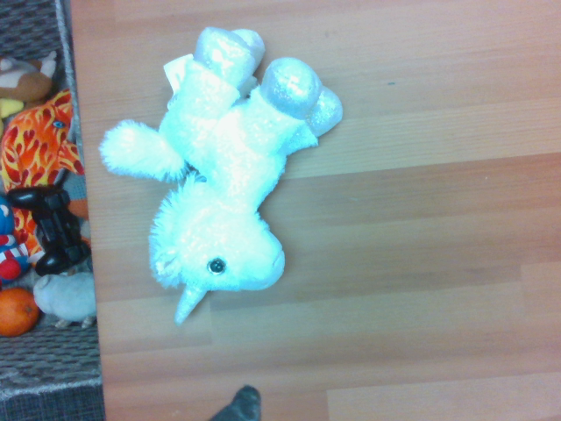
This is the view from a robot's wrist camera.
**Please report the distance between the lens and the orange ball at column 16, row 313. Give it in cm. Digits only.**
83.1

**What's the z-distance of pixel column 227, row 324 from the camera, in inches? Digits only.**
17.2

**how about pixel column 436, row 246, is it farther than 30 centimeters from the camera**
Yes.

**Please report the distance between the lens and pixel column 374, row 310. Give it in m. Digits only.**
0.434

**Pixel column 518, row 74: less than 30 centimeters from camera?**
No.

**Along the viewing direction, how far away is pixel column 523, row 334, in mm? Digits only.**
431

